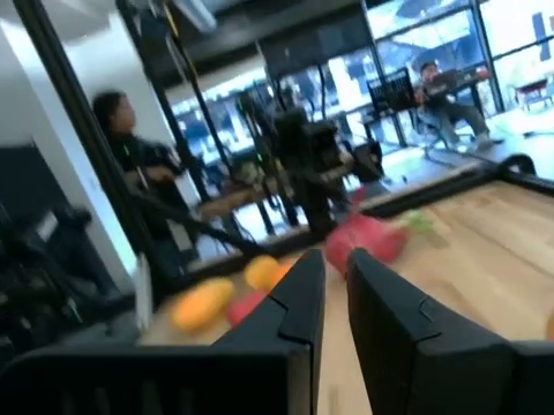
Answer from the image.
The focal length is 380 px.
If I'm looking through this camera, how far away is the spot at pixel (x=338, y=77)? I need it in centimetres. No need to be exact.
The depth is 423 centimetres.
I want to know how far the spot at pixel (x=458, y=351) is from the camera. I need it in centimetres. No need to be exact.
Maybe 5 centimetres.
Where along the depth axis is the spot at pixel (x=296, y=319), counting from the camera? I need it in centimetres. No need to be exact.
Around 7 centimetres.
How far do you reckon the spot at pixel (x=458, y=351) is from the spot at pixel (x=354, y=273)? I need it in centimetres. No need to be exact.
About 5 centimetres apart.
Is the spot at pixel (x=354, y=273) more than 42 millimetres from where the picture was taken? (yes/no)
Yes.
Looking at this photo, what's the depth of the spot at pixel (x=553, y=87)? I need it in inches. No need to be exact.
The spot at pixel (x=553, y=87) sits about 166 inches away.
